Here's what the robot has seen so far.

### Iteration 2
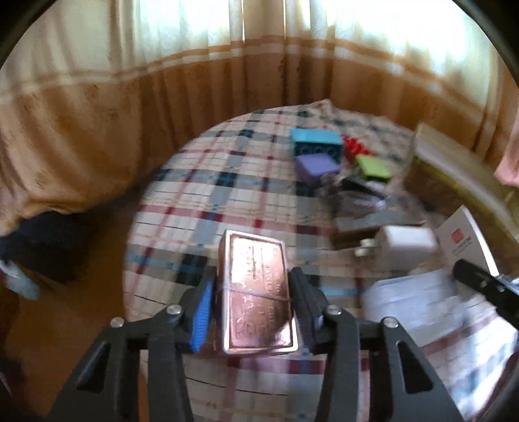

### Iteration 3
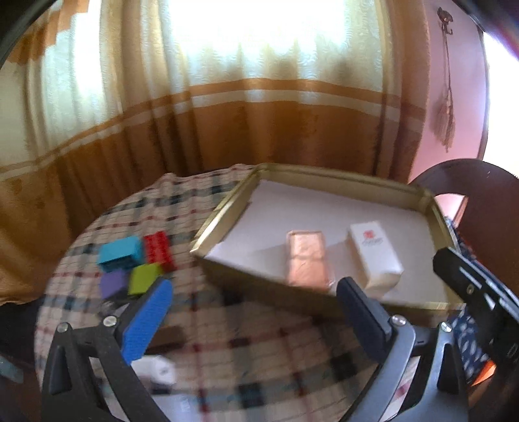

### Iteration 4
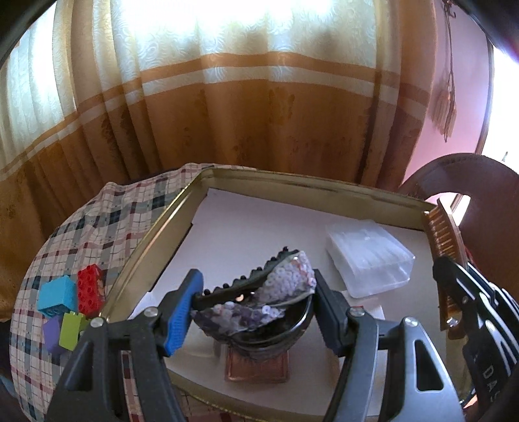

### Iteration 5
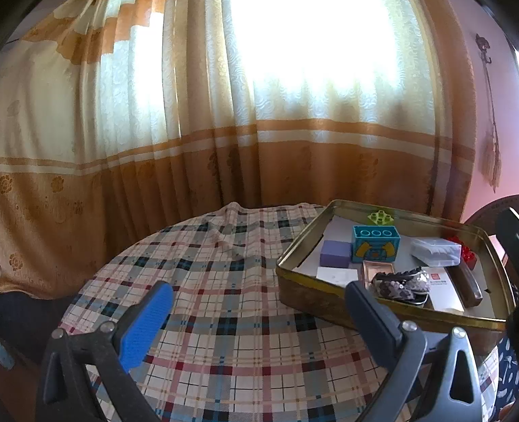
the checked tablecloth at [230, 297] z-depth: 23.4 centimeters.
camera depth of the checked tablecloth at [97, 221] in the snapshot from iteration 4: 24.2 centimeters.
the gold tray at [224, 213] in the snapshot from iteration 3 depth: 24.6 centimeters.
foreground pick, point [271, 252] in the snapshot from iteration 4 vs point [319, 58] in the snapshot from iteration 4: Point [271, 252] in the snapshot from iteration 4.
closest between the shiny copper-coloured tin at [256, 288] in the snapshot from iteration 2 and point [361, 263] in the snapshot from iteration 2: The shiny copper-coloured tin at [256, 288] in the snapshot from iteration 2.
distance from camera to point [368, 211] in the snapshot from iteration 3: 26.0 centimeters.
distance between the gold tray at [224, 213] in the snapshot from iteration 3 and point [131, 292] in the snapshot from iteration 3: 14.6 centimeters.
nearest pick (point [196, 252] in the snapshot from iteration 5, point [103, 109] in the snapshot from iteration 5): Point [196, 252] in the snapshot from iteration 5.
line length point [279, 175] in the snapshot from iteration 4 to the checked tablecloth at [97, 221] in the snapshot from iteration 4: 28.0 centimeters.
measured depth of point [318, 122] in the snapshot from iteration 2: 30.3 centimeters.
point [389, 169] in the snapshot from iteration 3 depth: 42.3 centimeters.
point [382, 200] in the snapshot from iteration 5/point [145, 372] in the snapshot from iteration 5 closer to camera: Point [145, 372] in the snapshot from iteration 5.
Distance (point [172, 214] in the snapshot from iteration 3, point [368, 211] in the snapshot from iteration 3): 31.6 centimeters.
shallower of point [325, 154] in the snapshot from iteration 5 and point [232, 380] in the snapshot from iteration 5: Point [232, 380] in the snapshot from iteration 5.
